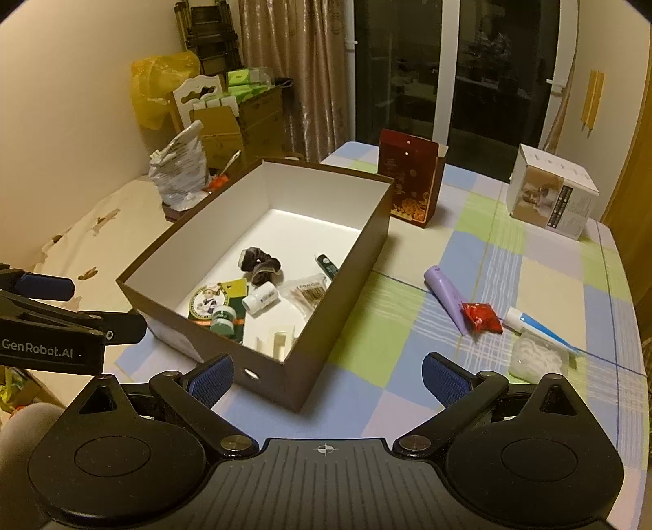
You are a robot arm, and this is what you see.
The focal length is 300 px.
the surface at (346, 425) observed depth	30.3 cm
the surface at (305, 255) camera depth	48.6 cm
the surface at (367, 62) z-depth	152.7 cm
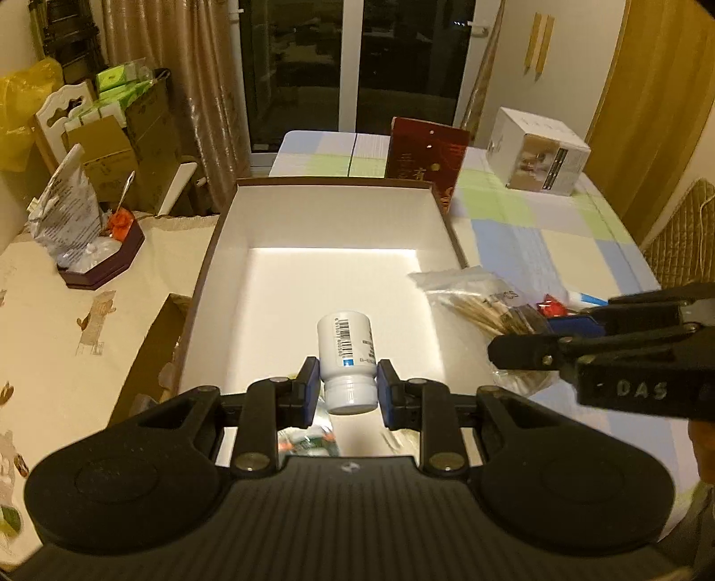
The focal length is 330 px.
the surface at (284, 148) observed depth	63.6 cm
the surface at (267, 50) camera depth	141.6 cm
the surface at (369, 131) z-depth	175.0 cm
